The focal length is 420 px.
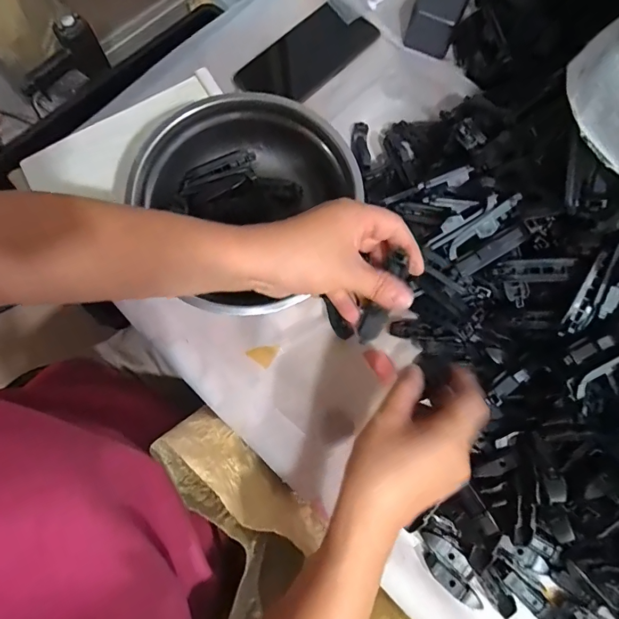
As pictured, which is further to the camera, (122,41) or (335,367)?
(122,41)

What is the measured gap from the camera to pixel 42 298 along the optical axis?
0.957ft

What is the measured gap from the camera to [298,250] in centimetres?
26.0

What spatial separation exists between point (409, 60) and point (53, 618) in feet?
1.852

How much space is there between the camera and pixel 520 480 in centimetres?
34.4

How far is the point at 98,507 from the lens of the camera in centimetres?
22.9

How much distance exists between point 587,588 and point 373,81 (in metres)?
0.513

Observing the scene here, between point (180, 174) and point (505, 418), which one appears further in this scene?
point (180, 174)

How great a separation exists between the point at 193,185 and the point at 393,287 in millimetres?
234

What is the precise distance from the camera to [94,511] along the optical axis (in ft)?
0.738

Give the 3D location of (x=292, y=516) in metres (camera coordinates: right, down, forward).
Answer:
(-0.015, 0.181, 0.364)

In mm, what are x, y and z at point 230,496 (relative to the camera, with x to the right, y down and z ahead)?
(-62, 149, 330)

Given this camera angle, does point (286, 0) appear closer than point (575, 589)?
No

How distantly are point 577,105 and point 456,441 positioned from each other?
255 millimetres

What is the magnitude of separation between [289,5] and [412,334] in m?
0.411

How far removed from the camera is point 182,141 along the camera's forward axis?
1.296 ft

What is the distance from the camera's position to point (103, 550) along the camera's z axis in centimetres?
21.8

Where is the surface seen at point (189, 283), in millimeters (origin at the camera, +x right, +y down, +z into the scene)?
(-79, -17, 273)

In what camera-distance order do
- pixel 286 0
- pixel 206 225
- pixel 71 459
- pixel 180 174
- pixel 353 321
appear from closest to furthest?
pixel 71 459, pixel 206 225, pixel 353 321, pixel 180 174, pixel 286 0

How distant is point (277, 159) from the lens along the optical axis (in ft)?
1.422

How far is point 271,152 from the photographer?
43.1cm

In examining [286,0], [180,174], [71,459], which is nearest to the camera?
[71,459]

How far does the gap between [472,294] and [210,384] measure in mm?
253
